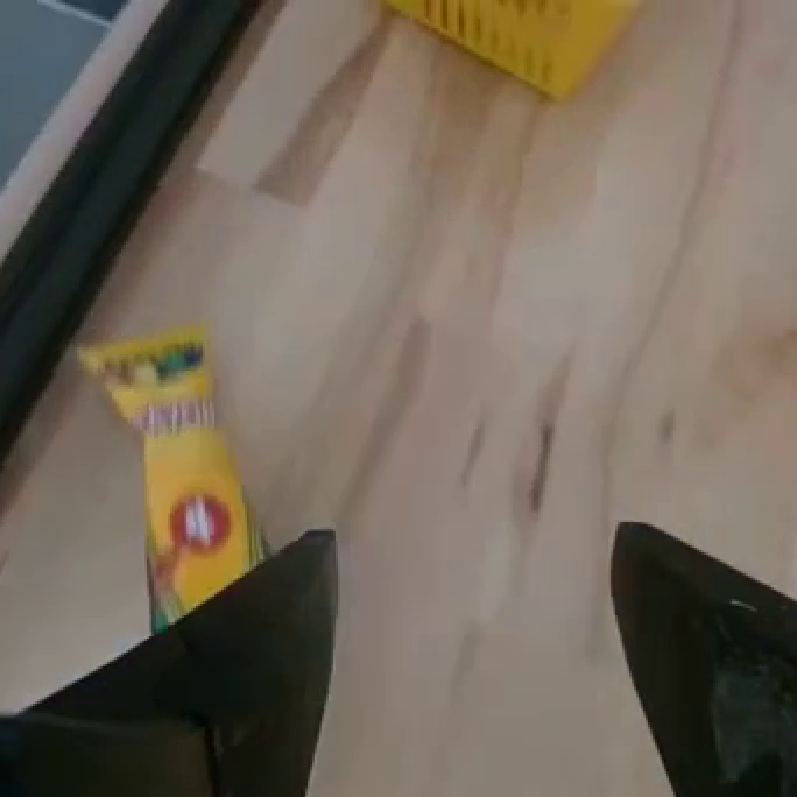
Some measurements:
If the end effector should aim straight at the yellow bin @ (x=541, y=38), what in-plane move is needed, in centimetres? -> 3.2cm to the right / 9.2cm up
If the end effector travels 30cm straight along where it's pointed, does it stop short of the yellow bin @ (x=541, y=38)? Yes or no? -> no
